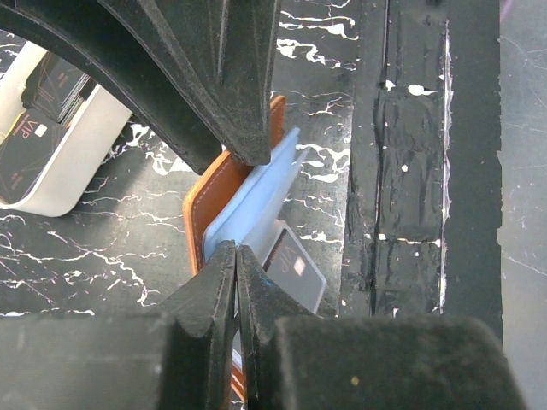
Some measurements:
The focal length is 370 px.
How far into the scene is the surface at (68, 132), counting from the camera, in cm?

33.2 cm

How far off is the surface at (11, 193) from whoever took this picture, in cm?

33.0 cm

Answer this for the image: the surface at (180, 194) closer to the camera than the surface at (192, 157)? Answer yes or no.

no

Distance from camera to the surface at (44, 139): does it exceed 21 cm? Answer yes or no.

yes

For the surface at (81, 264) and the surface at (191, 62), whose distance to the camera is larger?

the surface at (81, 264)

